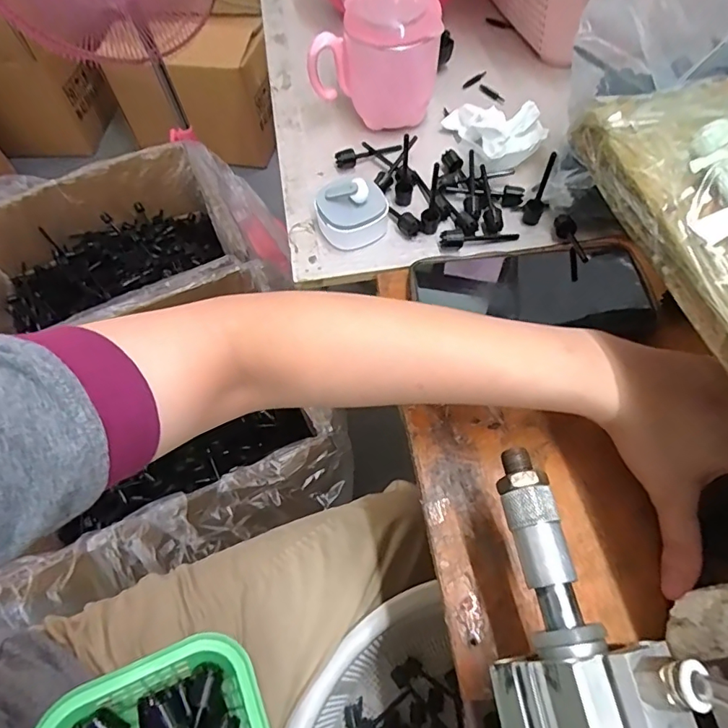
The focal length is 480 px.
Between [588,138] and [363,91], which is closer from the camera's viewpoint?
[588,138]

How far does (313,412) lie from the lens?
59.6cm

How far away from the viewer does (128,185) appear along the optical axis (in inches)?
35.05

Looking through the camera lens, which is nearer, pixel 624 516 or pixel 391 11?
pixel 624 516

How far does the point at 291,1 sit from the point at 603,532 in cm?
63.7

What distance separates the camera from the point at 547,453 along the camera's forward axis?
0.993ft

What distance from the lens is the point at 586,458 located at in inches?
11.68

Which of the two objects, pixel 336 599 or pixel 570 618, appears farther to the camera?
pixel 336 599

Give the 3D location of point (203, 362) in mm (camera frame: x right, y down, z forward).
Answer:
(-76, -1, 228)

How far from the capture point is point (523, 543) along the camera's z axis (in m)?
0.215

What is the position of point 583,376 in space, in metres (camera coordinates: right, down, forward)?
(0.111, 0.006, 0.245)

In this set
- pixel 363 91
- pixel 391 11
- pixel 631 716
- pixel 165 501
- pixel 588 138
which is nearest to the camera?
pixel 631 716

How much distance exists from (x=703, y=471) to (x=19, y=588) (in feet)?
2.108

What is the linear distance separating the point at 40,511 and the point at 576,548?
0.265 m

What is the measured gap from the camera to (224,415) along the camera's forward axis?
26.2cm

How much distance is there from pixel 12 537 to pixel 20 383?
0.191ft

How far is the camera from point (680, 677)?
15.8cm

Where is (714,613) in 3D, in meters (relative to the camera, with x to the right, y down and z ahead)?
(0.166, 0.118, 0.229)

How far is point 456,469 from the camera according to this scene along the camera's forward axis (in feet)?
0.990

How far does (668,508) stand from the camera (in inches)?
10.04

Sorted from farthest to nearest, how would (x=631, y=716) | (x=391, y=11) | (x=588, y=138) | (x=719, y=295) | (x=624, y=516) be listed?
(x=391, y=11), (x=624, y=516), (x=588, y=138), (x=719, y=295), (x=631, y=716)

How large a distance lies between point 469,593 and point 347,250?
0.259 metres

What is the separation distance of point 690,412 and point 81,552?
1.953ft
